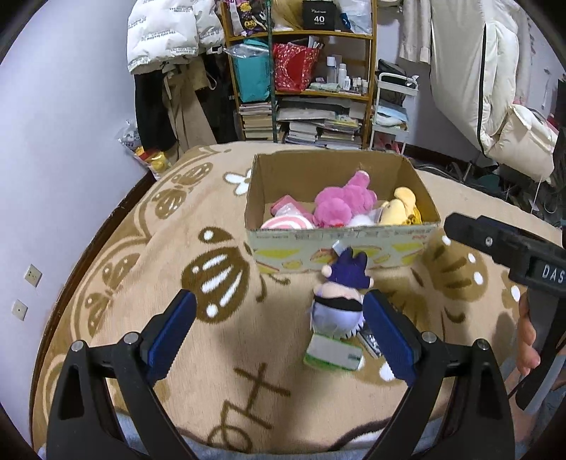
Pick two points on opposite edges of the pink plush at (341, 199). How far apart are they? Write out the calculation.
Real size ≈ 5.2 cm
Opposite edges: (334, 186), (351, 218)
Size in pixels = √((351 − 334)² + (218 − 186)²) = 36 px
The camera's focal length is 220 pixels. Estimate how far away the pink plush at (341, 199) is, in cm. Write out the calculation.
Depth = focal length × real size / size in pixels = 220 × 5.2 / 36 = 31.8 cm
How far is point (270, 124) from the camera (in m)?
1.011
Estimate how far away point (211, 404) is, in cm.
19.7
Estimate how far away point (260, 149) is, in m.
0.539
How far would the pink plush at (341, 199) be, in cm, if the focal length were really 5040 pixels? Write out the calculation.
Depth = focal length × real size / size in pixels = 5040 × 5.2 / 36 = 728.0 cm
